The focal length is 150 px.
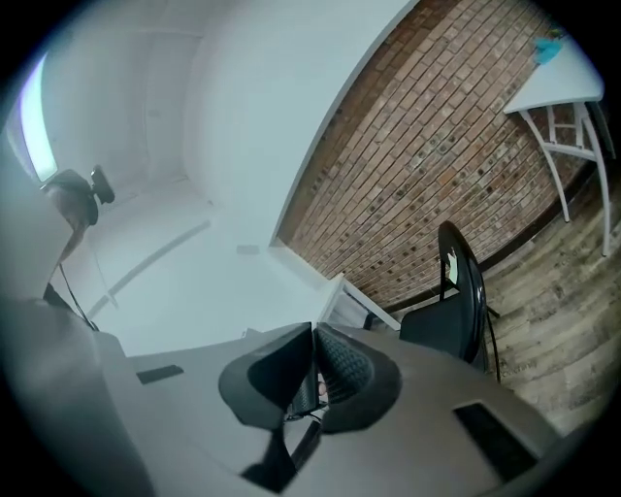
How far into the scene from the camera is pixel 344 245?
45.23 inches

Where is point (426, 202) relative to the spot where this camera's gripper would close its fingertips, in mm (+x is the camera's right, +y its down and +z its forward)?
(649, -329, 588)

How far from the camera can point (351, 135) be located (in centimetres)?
69.0

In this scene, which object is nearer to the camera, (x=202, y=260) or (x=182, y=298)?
(x=182, y=298)

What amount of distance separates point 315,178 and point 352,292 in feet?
2.844

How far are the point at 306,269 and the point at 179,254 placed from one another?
1.220 meters

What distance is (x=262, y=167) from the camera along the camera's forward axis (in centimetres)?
92.2

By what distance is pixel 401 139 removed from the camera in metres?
0.585

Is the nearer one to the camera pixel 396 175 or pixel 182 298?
pixel 396 175

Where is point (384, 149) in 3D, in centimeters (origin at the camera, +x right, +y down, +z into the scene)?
(38.4, -55.1, 65.5)

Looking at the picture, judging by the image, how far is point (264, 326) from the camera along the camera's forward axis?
1.052 meters

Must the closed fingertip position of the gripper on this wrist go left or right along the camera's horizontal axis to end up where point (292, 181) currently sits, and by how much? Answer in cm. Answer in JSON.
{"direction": "left", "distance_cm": 12.9}

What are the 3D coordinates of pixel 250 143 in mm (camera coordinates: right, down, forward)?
(-439, -751, 842)

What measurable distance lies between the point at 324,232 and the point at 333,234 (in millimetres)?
76

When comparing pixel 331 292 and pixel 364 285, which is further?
pixel 364 285

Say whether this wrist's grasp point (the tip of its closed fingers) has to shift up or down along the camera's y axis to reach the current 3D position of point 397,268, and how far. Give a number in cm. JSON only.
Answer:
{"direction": "down", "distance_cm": 8.2}

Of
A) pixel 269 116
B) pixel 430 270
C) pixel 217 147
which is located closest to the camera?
pixel 269 116

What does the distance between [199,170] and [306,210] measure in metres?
1.370

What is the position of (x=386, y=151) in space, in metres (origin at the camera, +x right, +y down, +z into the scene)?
(0.395, -0.536, 0.659)

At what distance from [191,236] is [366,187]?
1590mm

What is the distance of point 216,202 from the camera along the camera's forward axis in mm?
1436

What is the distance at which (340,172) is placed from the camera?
0.850m

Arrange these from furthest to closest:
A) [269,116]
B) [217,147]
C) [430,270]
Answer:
[217,147] → [430,270] → [269,116]

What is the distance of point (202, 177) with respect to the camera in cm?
132.3

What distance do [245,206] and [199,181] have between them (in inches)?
34.03

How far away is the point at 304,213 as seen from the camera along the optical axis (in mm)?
1165

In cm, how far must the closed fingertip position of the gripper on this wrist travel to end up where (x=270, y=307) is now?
118.4
